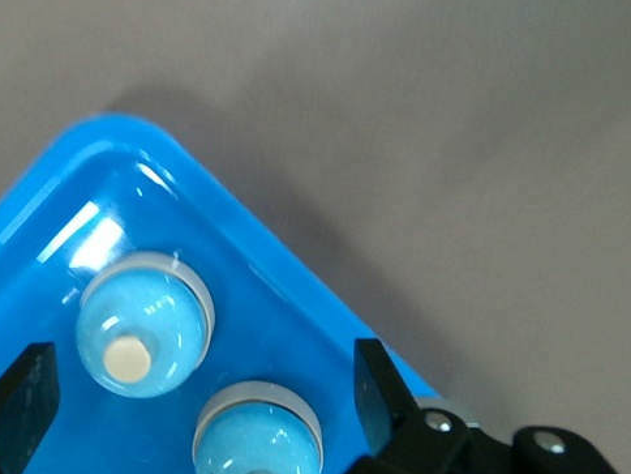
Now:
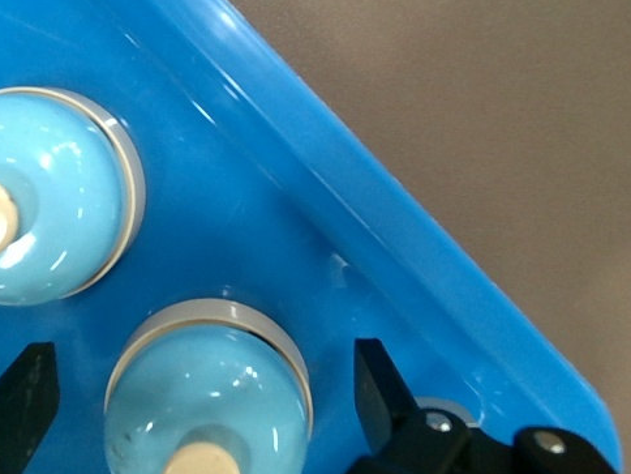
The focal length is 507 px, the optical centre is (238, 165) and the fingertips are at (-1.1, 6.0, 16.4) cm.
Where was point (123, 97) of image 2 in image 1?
[197, 254]
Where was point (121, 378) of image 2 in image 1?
[204, 436]
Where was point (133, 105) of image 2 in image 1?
[204, 259]
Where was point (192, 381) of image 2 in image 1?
[248, 441]
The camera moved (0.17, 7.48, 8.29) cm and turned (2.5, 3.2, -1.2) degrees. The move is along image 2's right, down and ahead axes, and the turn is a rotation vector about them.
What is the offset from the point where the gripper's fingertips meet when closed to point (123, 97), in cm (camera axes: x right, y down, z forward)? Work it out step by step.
Match in image 1: (197, 254)
Lens distortion: small
Corrected for the turn = (197, 254) rotated by (-2.5, -3.2, 1.2) degrees = (166, 276)
Parallax in y = 276 − 97 = 179 px
Pixels from centre = 276 − 165 = 111 px
Depth = (focal length × move down − pixels from centre × move ahead) ÷ parallax = (507 × 7.48 − 111 × 8.29) ÷ 179 = (3792.36 − 920.19) ÷ 179 = 2872.17 ÷ 179 = 16.0 cm
Right of the camera = (x − centre x) × depth ÷ focal length = (123 − 238) × 16.0 ÷ 507 = -3.6 cm
Down from the camera = (y − centre y) × depth ÷ focal length = (97 − 165) × 16.0 ÷ 507 = -2.1 cm
Offset = (right, down, depth) − fingertips = (-3.6, -2.1, 16.0) − (-1.1, 6.0, 16.4) = (-2.5, -8.1, -0.4) cm
Between the fingers? no
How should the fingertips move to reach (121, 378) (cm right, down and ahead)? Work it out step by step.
Match in image 1: (204, 436)
Lens distortion: small
Corrected for the turn = (204, 436) rotated by (-2.5, -3.2, 1.2) degrees = (168, 466)
Parallax in y = 466 − 378 = 88 px
Pixels from centre = 466 − 165 = 301 px
Depth = (focal length × move down − pixels from centre × move ahead) ÷ parallax = (507 × 7.48 − 301 × 8.29) ÷ 88 = (3792.36 − 2495.29) ÷ 88 = 1297.07 ÷ 88 = 14.7 cm
Right of the camera = (x − centre x) × depth ÷ focal length = (121 − 238) × 14.7 ÷ 507 = -3.4 cm
Down from the camera = (y − centre y) × depth ÷ focal length = (378 − 165) × 14.7 ÷ 507 = 6.2 cm
Offset = (right, down, depth) − fingertips = (-3.4, 6.2, 14.7) − (-1.1, 6.0, 16.4) = (-2.3, 0.2, -1.7) cm
Between the fingers? maybe
